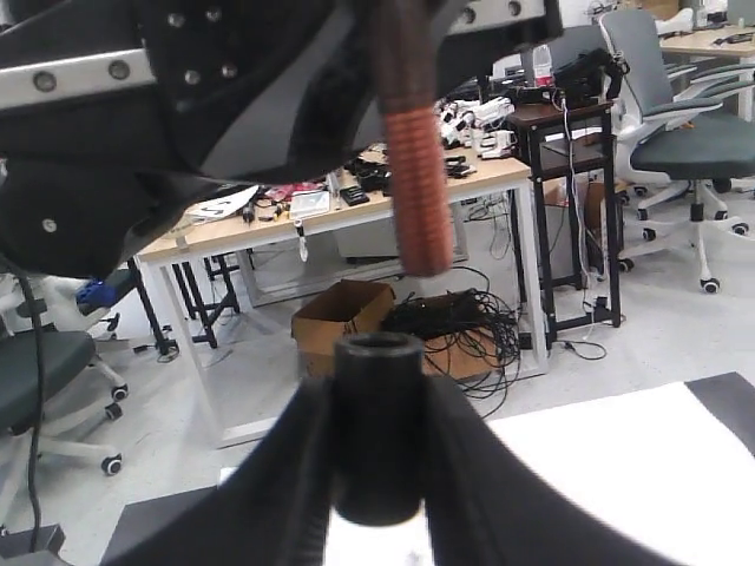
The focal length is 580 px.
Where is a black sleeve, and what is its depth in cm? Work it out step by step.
Location: (379, 423)
Opposite edges: (379, 331), (379, 526)
Size in the image = 526 − 331 = 195 px
Physical size ≈ 3.5 cm
Distance from the camera = focal length × physical size / size in the image = 580 × 3.5 / 195 = 10.4 cm
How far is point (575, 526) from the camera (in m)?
0.07
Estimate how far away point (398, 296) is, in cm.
267.2
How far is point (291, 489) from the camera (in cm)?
7.6
